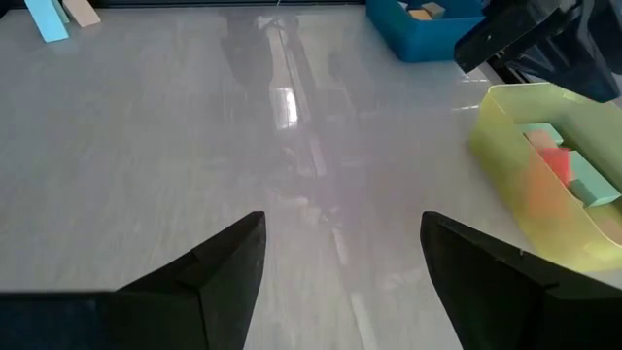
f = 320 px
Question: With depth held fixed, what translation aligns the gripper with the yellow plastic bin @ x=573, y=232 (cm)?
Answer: right by 19.6, down by 7.3

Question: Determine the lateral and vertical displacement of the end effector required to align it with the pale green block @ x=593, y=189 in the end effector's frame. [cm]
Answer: right by 27.2, down by 6.7

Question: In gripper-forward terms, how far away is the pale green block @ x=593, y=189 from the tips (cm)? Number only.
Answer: 19.1

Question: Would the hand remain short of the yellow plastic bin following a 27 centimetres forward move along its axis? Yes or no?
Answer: No

